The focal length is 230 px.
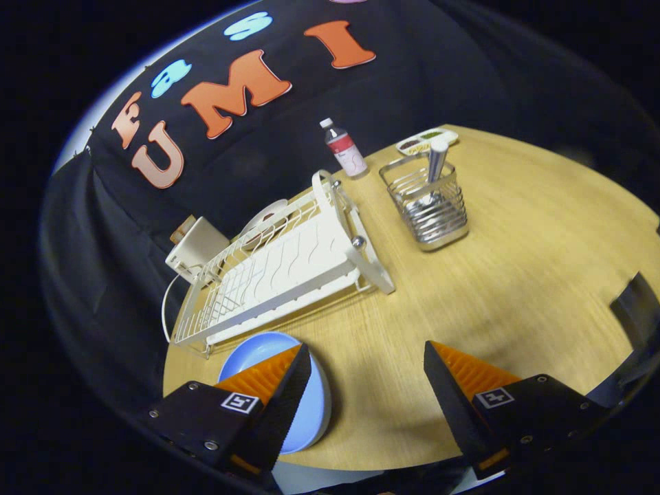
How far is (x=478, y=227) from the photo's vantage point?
25.0cm

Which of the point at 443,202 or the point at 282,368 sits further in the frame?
the point at 443,202

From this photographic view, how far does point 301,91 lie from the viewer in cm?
55.4

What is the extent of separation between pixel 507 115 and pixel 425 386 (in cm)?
91.9

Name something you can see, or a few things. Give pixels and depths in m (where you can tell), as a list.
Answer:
- white dish rack (281, 268): 0.430 m
- small tray (425, 141)
- wire basket (429, 210)

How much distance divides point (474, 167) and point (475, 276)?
0.298 meters

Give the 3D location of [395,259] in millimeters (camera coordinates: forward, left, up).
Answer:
(292, -87, -18)

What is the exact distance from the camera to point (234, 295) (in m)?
0.463

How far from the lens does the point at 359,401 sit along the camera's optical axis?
0.170 metres

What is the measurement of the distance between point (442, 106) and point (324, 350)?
86.5 cm

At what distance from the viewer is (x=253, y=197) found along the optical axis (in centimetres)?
81.6

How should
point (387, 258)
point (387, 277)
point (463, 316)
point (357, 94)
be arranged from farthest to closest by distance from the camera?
point (357, 94) → point (387, 258) → point (387, 277) → point (463, 316)

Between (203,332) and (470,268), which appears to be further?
(203,332)

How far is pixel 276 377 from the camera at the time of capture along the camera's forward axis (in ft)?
0.325

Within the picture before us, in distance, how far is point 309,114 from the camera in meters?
0.613

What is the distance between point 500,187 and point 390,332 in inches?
12.32

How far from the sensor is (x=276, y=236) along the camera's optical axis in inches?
22.26

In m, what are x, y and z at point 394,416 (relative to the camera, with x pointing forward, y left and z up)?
(0.139, -0.050, -0.173)
